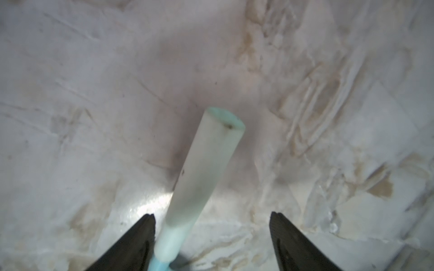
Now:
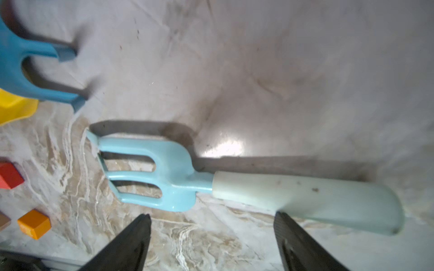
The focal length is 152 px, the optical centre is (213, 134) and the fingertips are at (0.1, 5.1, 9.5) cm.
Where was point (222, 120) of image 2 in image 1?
[127, 198]
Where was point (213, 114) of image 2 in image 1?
[118, 195]
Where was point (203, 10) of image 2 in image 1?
[85, 118]
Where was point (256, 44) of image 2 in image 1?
[136, 135]
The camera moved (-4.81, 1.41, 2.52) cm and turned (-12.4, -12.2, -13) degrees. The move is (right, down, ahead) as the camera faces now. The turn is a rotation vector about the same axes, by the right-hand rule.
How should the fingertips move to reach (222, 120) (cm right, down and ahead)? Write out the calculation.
In image 1: (127, 198)
Lens distortion: small
With the camera's turn undone = (127, 198) rotated by (12.4, 12.2, 13) degrees = (162, 144)
Parallax in x = 162 - 222 = -60 px
Pixels from centre = 162 - 213 = -51 px
Depth = (focal length · move right - pixels from centre · move ahead) / parallax = (152 · (-4.81) - (-51) · 2.52) / (-60) = (-731.12 - (-128.52)) / (-60) = -602.6 / (-60) = 10.0 cm
Right of the camera = (x - centre x) · depth / focal length = (222 - 213) · 10.0 / 152 = 0.6 cm
Down from the camera = (y - centre y) · depth / focal length = (120 - 134) · 10.0 / 152 = -0.9 cm
From the fingertips = (right, down, depth) - fingertips = (0.6, -0.9, 10.0) - (0.1, 5.1, 9.5) = (0.5, -6.0, 0.5) cm
Between the fingers? no
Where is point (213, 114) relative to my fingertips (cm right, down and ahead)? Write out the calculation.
In image 1: (118, 195)
Lens distortion: small
With the camera's turn undone = (118, 195) rotated by (12.4, 12.2, 13) degrees = (155, 139)
Parallax in x = 155 - 213 = -58 px
Pixels from centre = 155 - 213 = -58 px
Depth = (focal length · move right - pixels from centre · move ahead) / parallax = (152 · (-4.81) - (-58) · 2.52) / (-58) = (-731.12 - (-146.16)) / (-58) = -584.96 / (-58) = 10.1 cm
Right of the camera = (x - centre x) · depth / focal length = (213 - 213) · 10.1 / 152 = 0.0 cm
Down from the camera = (y - centre y) · depth / focal length = (114 - 134) · 10.1 / 152 = -1.3 cm
From the fingertips = (right, down, depth) - fingertips = (0.0, -1.3, 10.1) - (0.1, 5.1, 9.5) = (-0.1, -6.4, 0.6) cm
Between the fingers? no
